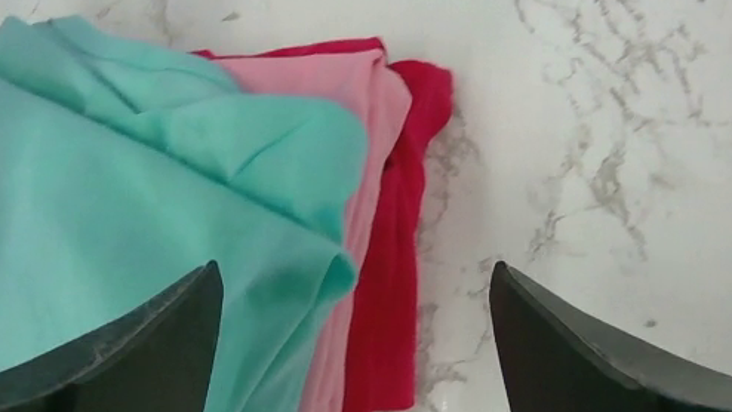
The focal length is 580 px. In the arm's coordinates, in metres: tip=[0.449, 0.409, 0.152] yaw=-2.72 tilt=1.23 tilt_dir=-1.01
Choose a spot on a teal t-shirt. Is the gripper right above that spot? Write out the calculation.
Teal t-shirt: pixel (79, 163)
Where the gripper would land: (456, 336)
Offset right in the image ≈ -0.123 m
Offset up in the image ≈ 0.060 m
Image right, in the arm's axes = (cos(yaw), sin(yaw)) = (cos(-2.72), sin(-2.72)) = (-0.912, -0.409)
Image up, in the arm's axes = (-sin(yaw), cos(yaw)) = (0.409, -0.912)
Move = offset right × image right + offset up × image up = -0.123 × (-0.912, -0.409) + 0.060 × (0.409, -0.912) = (0.137, -0.004) m
Target = tip + move = (0.449, 0.409) + (0.137, -0.004) = (0.586, 0.405) m
Distance to move = √(0.137² + (-0.004)²) = 0.137 m
Lined up (within 0.02 m)? 0.137 ≥ 0.02, so no
